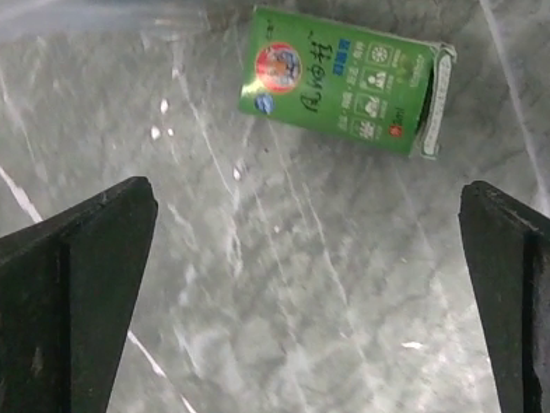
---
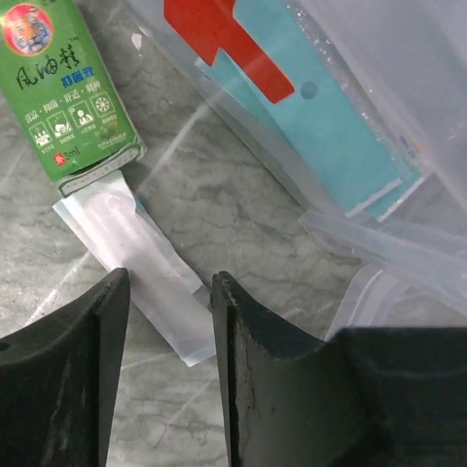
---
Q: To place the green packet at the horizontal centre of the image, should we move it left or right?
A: right
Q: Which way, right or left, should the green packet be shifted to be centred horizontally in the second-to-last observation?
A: left
